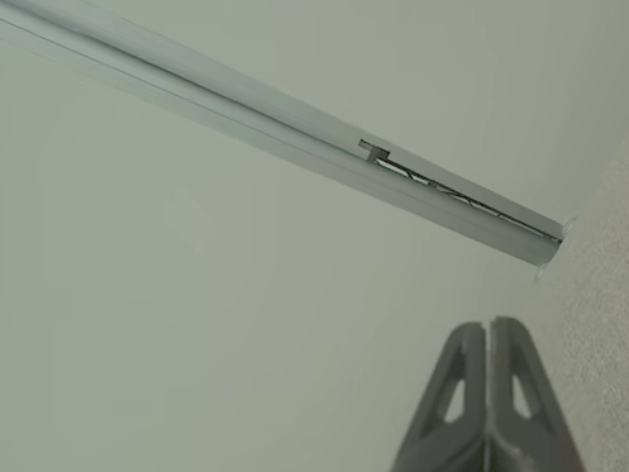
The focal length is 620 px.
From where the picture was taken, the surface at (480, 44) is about 64.4 cm away.
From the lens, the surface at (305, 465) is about 90.7 cm away.
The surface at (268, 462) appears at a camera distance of 91.4 cm.
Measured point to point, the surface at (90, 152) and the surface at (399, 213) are 34.3 cm apart.
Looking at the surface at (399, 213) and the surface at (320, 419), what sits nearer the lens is the surface at (399, 213).
